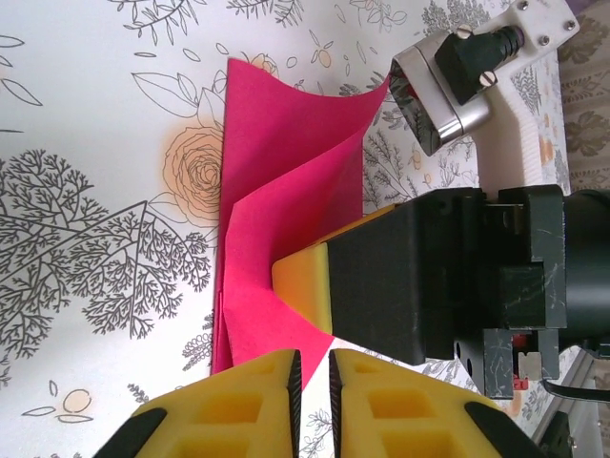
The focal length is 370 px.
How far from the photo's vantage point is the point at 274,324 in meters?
0.169

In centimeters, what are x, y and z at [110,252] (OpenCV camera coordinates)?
(-6.7, 0.8, 12.5)

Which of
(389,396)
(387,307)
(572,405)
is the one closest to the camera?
(389,396)

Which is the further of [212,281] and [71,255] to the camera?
[212,281]

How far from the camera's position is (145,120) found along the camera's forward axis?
0.134 metres

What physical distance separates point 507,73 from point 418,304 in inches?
3.50

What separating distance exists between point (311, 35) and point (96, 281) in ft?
0.515

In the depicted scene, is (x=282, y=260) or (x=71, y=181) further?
(x=282, y=260)

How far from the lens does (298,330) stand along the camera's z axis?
179mm

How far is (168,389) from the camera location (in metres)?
0.136

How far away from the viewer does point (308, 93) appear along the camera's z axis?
189 mm

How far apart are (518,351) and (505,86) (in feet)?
0.299

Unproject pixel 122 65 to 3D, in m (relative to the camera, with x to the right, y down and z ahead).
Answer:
(-0.066, -0.058, 0.130)

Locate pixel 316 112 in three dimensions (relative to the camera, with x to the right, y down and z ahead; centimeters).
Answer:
(0.4, -6.1, 19.1)

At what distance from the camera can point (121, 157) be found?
128mm

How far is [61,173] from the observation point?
116mm

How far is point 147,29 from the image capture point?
0.136 m

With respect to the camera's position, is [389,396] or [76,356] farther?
[76,356]

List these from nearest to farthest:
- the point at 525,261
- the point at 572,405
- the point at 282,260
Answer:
the point at 525,261
the point at 282,260
the point at 572,405

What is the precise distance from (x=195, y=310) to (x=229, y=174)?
0.187 feet

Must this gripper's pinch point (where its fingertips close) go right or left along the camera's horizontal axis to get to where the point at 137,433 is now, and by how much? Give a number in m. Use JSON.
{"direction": "left", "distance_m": 0.028}

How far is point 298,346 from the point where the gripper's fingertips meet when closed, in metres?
0.088

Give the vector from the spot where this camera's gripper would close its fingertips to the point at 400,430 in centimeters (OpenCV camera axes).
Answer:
(1.2, -0.4, -3.8)

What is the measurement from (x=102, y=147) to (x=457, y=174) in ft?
0.862

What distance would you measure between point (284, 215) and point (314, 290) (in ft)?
0.141

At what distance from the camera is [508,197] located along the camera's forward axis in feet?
0.419

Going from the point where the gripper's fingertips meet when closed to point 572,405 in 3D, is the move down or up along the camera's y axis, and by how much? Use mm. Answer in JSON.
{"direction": "down", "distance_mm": 208}
